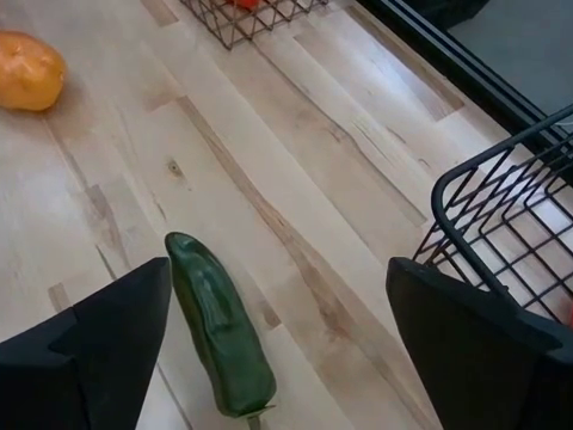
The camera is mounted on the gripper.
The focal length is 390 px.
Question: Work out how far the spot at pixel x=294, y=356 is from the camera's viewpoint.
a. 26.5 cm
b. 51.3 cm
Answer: a.

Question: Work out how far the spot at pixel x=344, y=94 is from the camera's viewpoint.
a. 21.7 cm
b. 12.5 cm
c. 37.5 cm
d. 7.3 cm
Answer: c.

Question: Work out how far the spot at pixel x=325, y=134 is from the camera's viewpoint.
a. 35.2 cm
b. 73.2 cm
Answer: a.

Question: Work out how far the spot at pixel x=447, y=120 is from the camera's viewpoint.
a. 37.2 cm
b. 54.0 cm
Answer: a.

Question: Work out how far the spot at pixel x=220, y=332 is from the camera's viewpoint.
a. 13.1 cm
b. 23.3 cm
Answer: b.

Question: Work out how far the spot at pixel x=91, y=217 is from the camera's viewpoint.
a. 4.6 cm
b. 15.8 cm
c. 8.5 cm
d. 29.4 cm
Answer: d.

